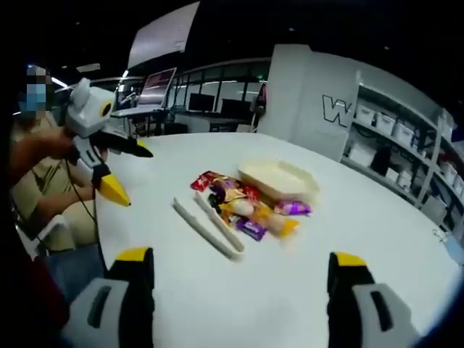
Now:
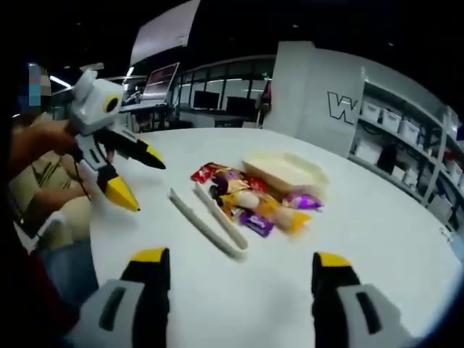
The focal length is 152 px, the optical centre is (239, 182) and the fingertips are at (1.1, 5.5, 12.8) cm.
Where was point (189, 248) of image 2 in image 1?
[191, 251]
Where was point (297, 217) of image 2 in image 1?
[288, 223]
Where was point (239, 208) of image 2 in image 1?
[236, 215]
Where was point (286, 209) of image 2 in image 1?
[277, 216]
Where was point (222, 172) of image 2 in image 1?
[220, 181]
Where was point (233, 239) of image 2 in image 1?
[231, 242]
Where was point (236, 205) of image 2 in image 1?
[233, 213]
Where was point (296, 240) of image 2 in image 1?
[286, 243]
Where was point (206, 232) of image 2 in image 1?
[207, 237]
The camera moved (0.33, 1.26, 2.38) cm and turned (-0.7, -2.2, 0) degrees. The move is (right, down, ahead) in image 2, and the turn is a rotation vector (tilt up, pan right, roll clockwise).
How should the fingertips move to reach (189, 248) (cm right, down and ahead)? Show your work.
Same point in image 1: (191, 251)
Lens distortion: too large to triangulate
Depth by eye ≈ 14.4 cm
Right of the camera ≈ -5.2 cm
Down from the camera ≈ 6.9 cm
Offset = (right, down, depth) - fingertips = (-5.2, 6.9, 14.4) - (1.1, 5.5, 12.8) = (-6.3, 1.4, 1.6) cm
Between the fingers? no
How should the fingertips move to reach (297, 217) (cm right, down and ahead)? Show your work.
Same point in image 1: (288, 223)
Lens distortion: small
Without the rotation = (288, 223) rotated by (0.7, 2.2, 0) degrees = (294, 222)
Disparity in y = 222 - 217 = 5 px, too small to triangulate
Depth by eye ≈ 18.4 cm
Right of the camera ≈ 7.6 cm
Down from the camera ≈ 4.6 cm
Offset = (right, down, depth) - fingertips = (7.6, 4.6, 18.4) - (1.1, 5.5, 12.8) = (6.5, -0.9, 5.6) cm
Between the fingers? no
